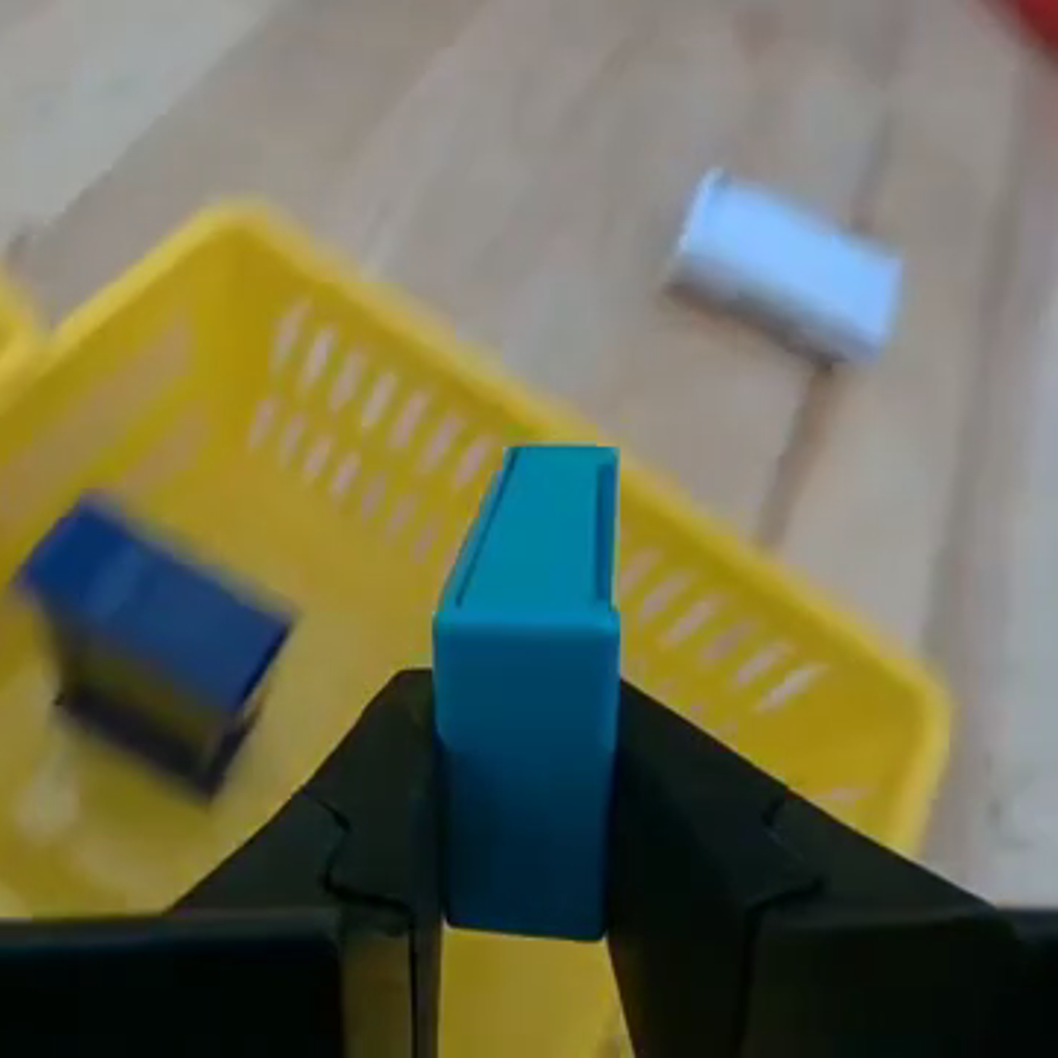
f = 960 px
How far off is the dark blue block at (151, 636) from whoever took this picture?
roughly 12.8 cm
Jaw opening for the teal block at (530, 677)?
roughly 1.6 cm
